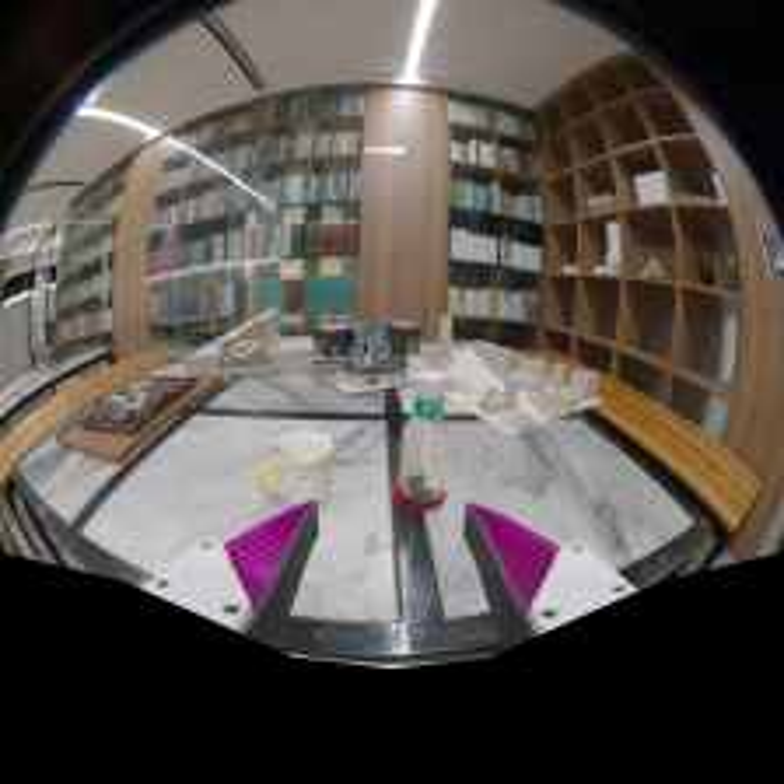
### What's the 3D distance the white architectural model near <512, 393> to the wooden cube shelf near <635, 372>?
The segment joining the white architectural model near <512, 393> and the wooden cube shelf near <635, 372> has a length of 71.2 in.

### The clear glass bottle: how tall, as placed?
As it sits, the clear glass bottle is 8.2 in tall.

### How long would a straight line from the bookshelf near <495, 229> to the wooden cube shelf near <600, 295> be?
The vector from the bookshelf near <495, 229> to the wooden cube shelf near <600, 295> has a length of 48.1 in.

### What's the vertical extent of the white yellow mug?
As it sits, the white yellow mug is 3.5 in tall.

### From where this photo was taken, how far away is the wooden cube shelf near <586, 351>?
Seen from the camera, the wooden cube shelf near <586, 351> lies at a depth of 85.2 in.

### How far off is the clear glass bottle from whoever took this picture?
In camera coordinates, the clear glass bottle has a depth of 16.5 in.

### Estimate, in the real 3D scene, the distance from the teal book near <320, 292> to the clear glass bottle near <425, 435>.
Taking depth into account, the teal book near <320, 292> and the clear glass bottle near <425, 435> are 91.7 in apart.

